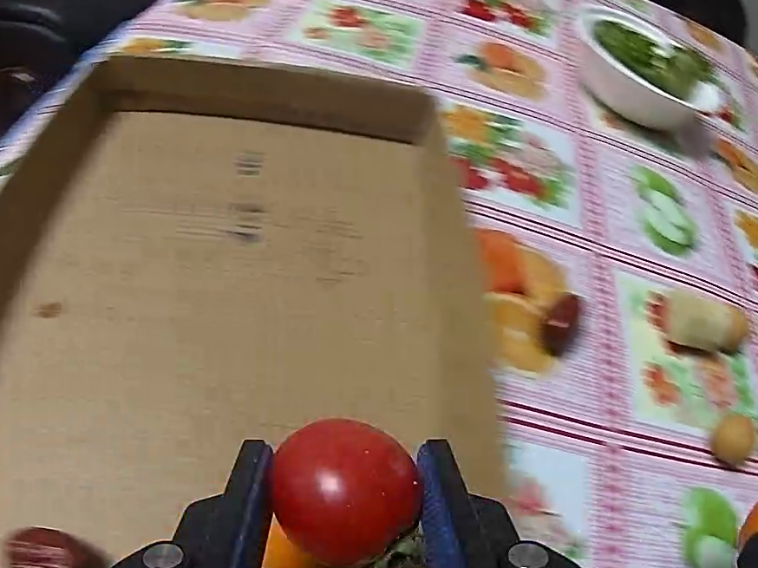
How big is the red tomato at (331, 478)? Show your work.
Physical size ≈ 3.1 cm
Edge pixels: (291, 435), (391, 542)
Size in pixels = √((391 - 291)² + (542 - 435)²) = 146 px
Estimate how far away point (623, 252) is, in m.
0.287
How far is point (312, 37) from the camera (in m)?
0.376
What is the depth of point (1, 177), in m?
0.253
